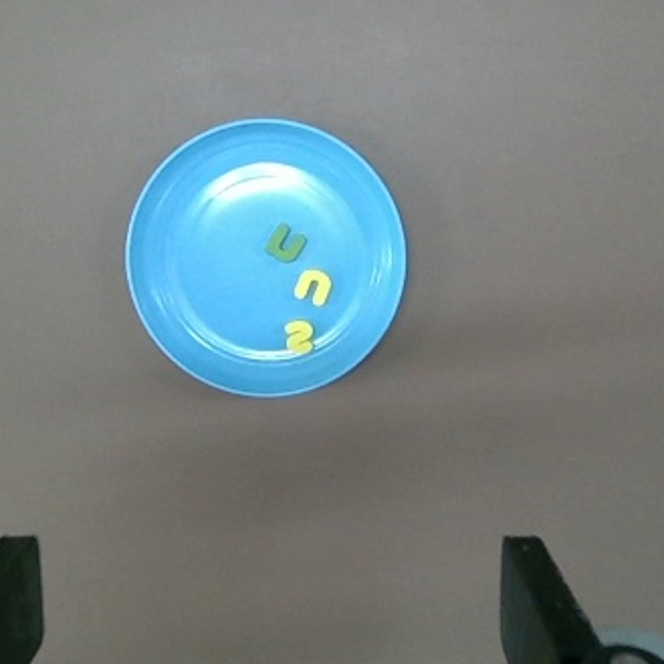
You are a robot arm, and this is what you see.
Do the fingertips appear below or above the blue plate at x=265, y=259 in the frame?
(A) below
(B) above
(A)
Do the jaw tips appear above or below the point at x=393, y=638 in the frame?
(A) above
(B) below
(A)
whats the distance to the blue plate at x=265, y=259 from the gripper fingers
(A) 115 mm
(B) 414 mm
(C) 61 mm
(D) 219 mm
(B)
